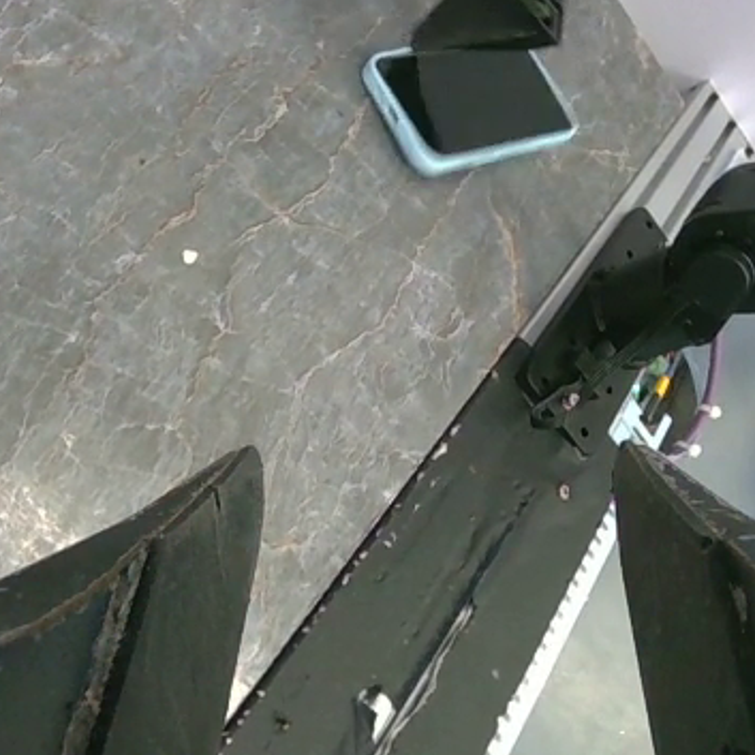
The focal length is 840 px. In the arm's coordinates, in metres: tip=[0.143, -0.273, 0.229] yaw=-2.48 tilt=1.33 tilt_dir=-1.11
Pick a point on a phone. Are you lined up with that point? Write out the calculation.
Phone: pixel (469, 108)
Spot straight below the gripper: (80, 585)
Gap right in the picture ≈ 0.179 m
Gap up in the picture ≈ 0.292 m
Picture right, in the arm's axes = (cos(yaw), sin(yaw)) = (cos(-2.48), sin(-2.48)) = (-0.789, -0.614)
Picture up, in the arm's axes = (-sin(yaw), cos(yaw)) = (0.614, -0.789)
Move = gap right * picture right + gap up * picture up = 0.179 * (-0.789, -0.614) + 0.292 * (0.614, -0.789) = (0.038, -0.340) m
Target = tip + move = (0.143, -0.273) + (0.038, -0.340) = (0.181, -0.613) m
Distance to move = sqrt(0.038^2 + (-0.340)^2) = 0.342 m
Lined up (within 0.02 m)? 0.342 >= 0.02, so no
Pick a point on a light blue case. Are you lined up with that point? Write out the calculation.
Light blue case: pixel (430, 165)
Spot straight below the gripper: (80, 585)
Gap right in the picture ≈ 0.151 m
Gap up in the picture ≈ 0.239 m
Picture right, in the arm's axes = (cos(yaw), sin(yaw)) = (cos(-2.48), sin(-2.48)) = (-0.789, -0.614)
Picture up, in the arm's axes = (-sin(yaw), cos(yaw)) = (0.614, -0.789)
Move = gap right * picture right + gap up * picture up = 0.151 * (-0.789, -0.614) + 0.239 * (0.614, -0.789) = (0.028, -0.281) m
Target = tip + move = (0.143, -0.273) + (0.028, -0.281) = (0.171, -0.554) m
Distance to move = sqrt(0.028^2 + (-0.281)^2) = 0.282 m
Lined up (within 0.02 m)? 0.282 >= 0.02, so no
